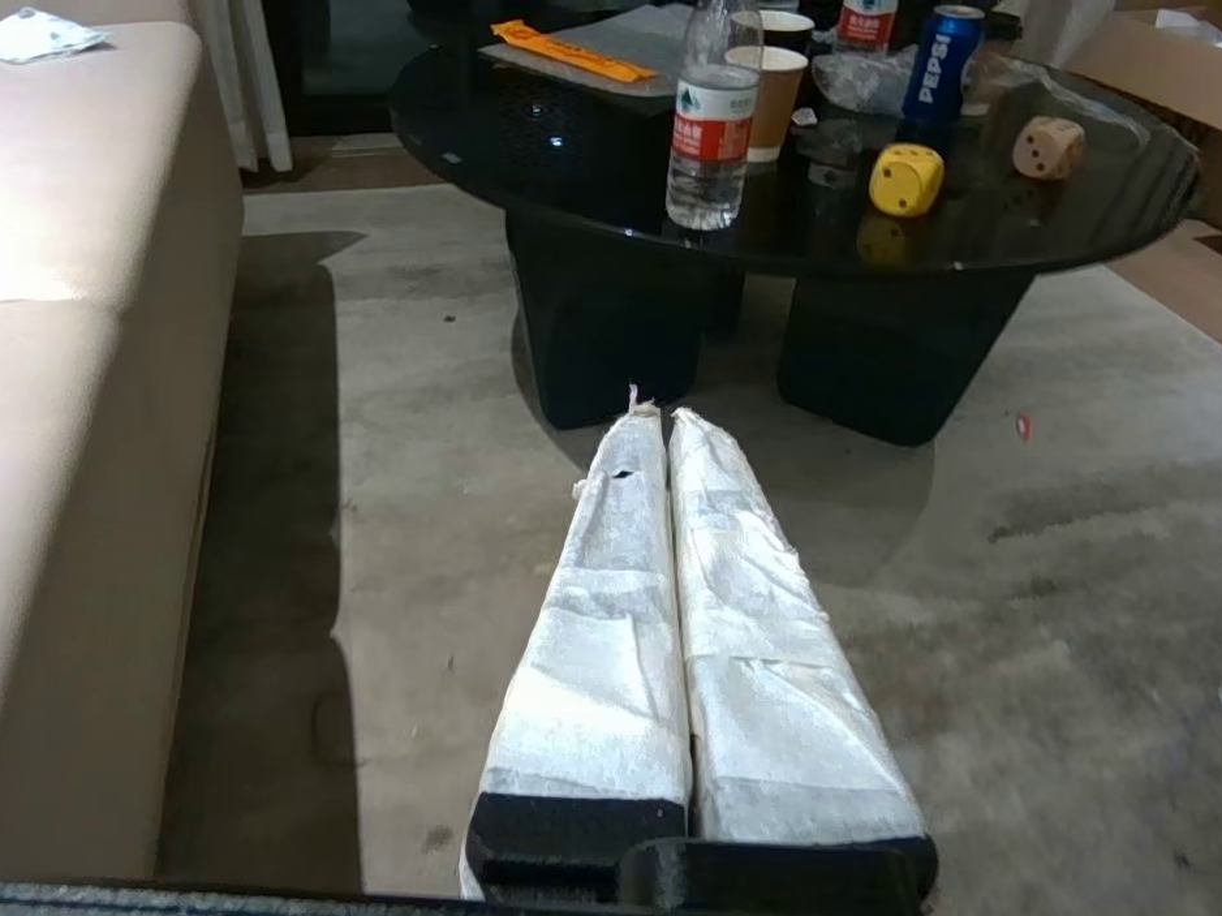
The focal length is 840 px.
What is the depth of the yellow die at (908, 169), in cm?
72.3
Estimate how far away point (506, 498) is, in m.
1.113
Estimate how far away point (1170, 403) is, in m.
1.343
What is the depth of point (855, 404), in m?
1.225
